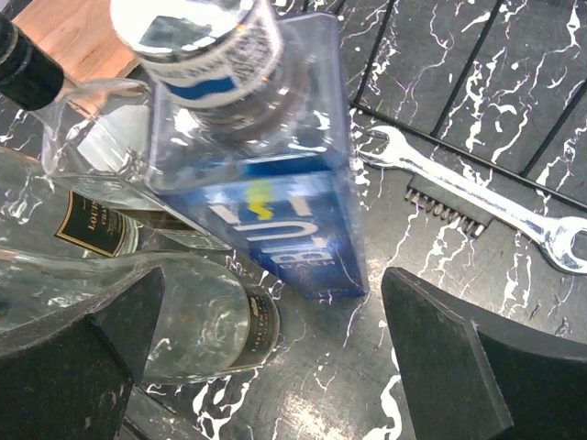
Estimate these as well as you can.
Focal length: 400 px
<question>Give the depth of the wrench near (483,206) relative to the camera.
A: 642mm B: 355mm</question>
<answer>B</answer>
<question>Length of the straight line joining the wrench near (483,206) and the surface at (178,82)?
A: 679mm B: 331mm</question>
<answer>B</answer>
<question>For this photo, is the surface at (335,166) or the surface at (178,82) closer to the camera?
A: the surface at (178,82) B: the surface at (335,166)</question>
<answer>A</answer>
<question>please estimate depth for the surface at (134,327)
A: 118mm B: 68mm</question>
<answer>A</answer>
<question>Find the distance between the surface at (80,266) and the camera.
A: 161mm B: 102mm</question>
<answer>A</answer>
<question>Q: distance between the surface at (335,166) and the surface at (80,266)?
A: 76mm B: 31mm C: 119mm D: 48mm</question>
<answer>C</answer>
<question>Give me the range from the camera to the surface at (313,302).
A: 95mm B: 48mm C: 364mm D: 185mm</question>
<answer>C</answer>
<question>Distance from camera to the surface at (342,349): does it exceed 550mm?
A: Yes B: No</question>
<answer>B</answer>
